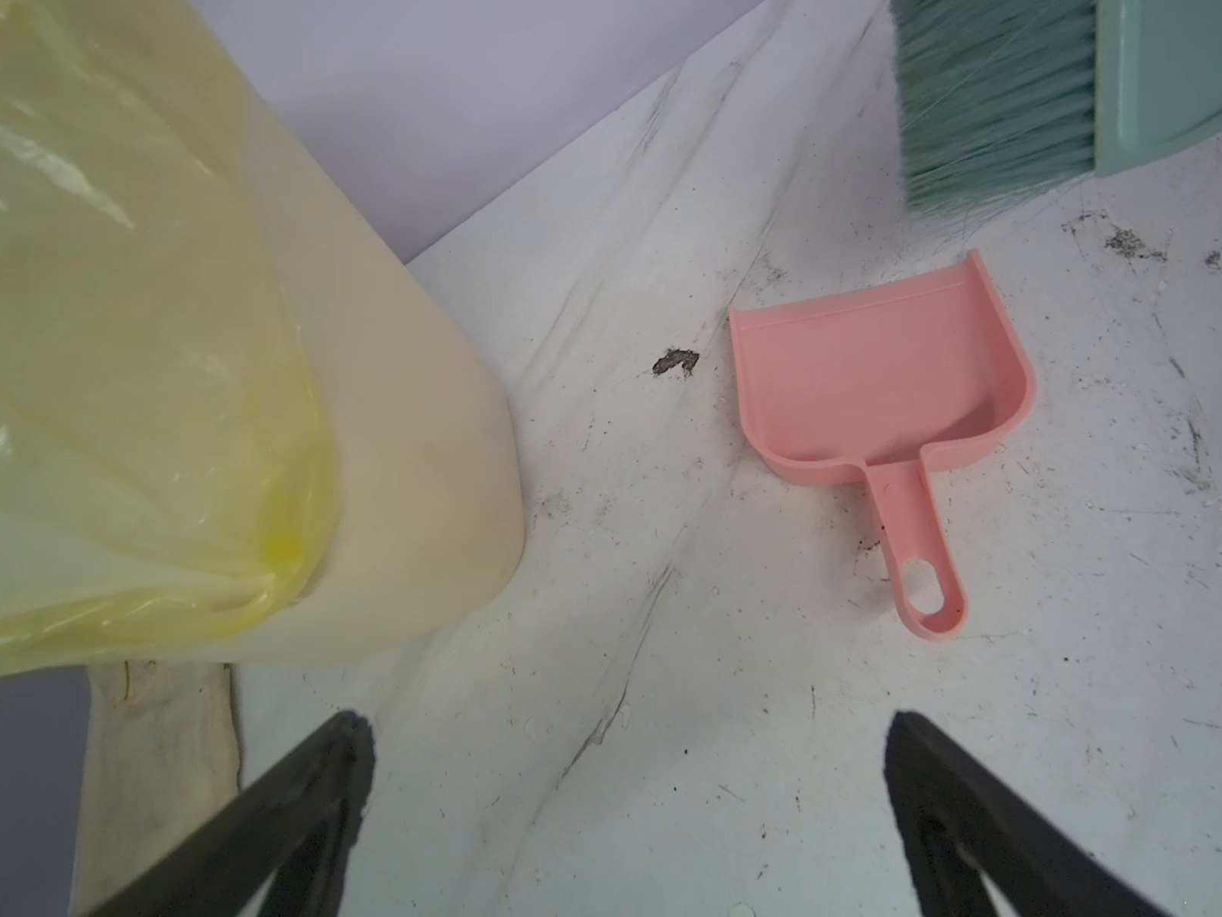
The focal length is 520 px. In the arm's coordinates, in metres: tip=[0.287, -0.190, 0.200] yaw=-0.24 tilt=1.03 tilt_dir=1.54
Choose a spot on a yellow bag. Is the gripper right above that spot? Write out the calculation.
Yellow bag: pixel (127, 485)
Going straight down, the gripper lands at: (755, 765)
Offset right in the picture ≈ -0.109 m
Offset up in the picture ≈ 0.051 m
Picture right, in the arm's axes = (cos(yaw), sin(yaw)) = (cos(-0.24), sin(-0.24)) = (0.971, -0.238)
Picture up, in the arm's axes = (-sin(yaw), cos(yaw)) = (0.238, 0.971)
Move = offset right × picture right + offset up × picture up = -0.109 × (0.971, -0.238) + 0.051 × (0.238, 0.971) = (-0.094, 0.075) m
New position = tip + move = (0.287, -0.190) + (-0.094, 0.075) = (0.193, -0.115) m
Distance to move = √((-0.094)² + 0.075²) = 0.120 m
Lined up (within 0.02 m)? 0.120 ≥ 0.02, so no
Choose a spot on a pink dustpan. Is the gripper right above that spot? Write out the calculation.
Pink dustpan: pixel (886, 383)
Going straight down, the gripper lands at: (755, 765)
Offset right in the picture ≈ 0.099 m
Offset up in the picture ≈ 0.176 m
Picture right, in the arm's axes = (cos(yaw), sin(yaw)) = (cos(-0.24), sin(-0.24)) = (0.971, -0.238)
Picture up, in the arm's axes = (-sin(yaw), cos(yaw)) = (0.238, 0.971)
Move = offset right × picture right + offset up × picture up = 0.099 × (0.971, -0.238) + 0.176 × (0.238, 0.971) = (0.138, 0.147) m
New position = tip + move = (0.287, -0.190) + (0.138, 0.147) = (0.425, -0.043) m
Distance to move = √(0.138² + 0.147²) = 0.202 m
Lined up (within 0.02 m)? 0.202 ≥ 0.02, so no
